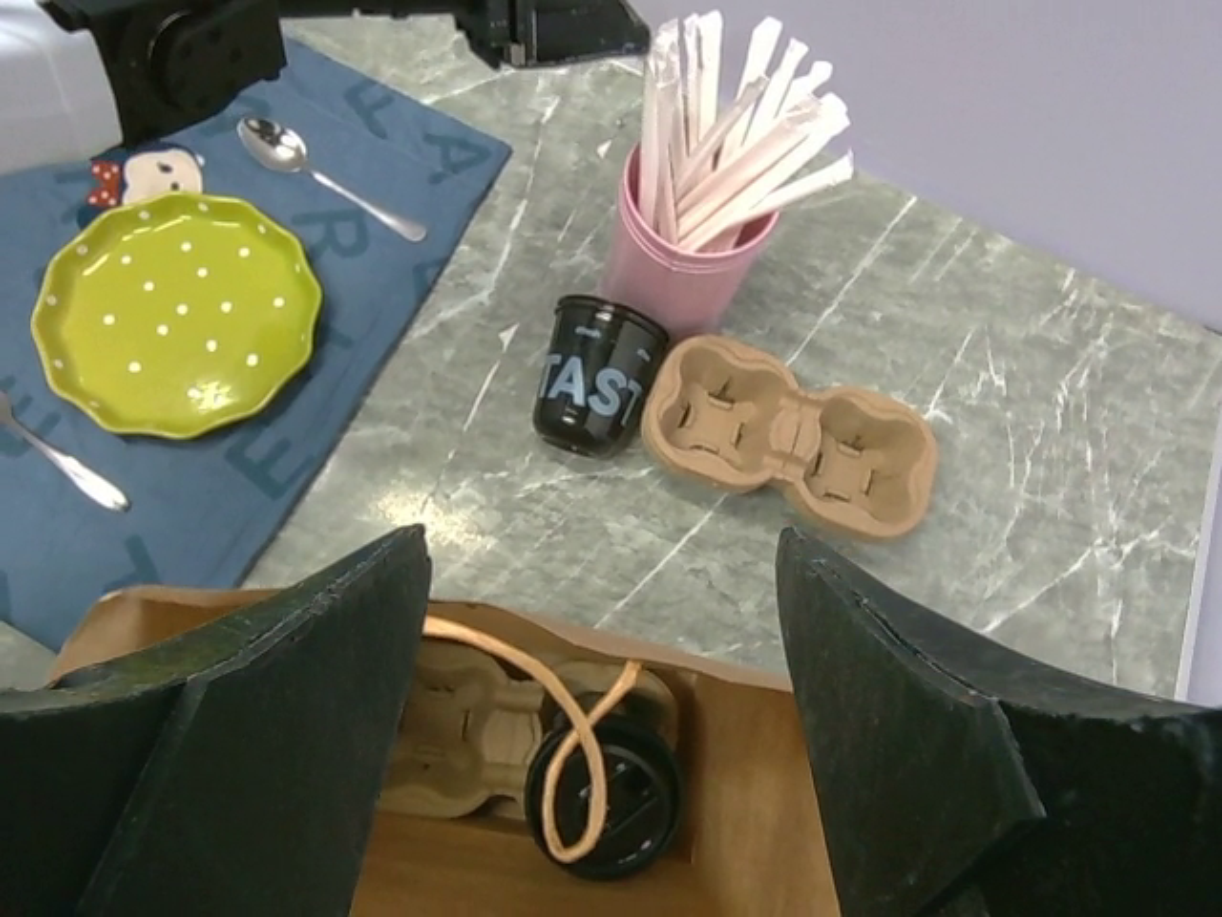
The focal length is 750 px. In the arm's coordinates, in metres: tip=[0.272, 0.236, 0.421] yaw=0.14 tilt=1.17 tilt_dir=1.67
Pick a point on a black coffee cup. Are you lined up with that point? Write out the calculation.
Black coffee cup: pixel (604, 358)
Spot straight below the gripper: (561, 642)
Error right in the image ≈ 0.023 m
Error up in the image ≈ 0.189 m
Image right, in the arm's axes = (cos(yaw), sin(yaw)) = (cos(0.14), sin(0.14)) = (0.990, 0.140)
Image up, in the arm's axes = (-sin(yaw), cos(yaw)) = (-0.140, 0.990)
Move = error right * image right + error up * image up = 0.023 * (0.990, 0.140) + 0.189 * (-0.140, 0.990) = (-0.004, 0.190) m
Target = tip + move = (0.272, 0.236) + (-0.004, 0.190) = (0.268, 0.426) m
Length of the move = sqrt((-0.004)^2 + 0.190^2) = 0.190 m
Lined up (within 0.02 m)? 0.190 >= 0.02, so no
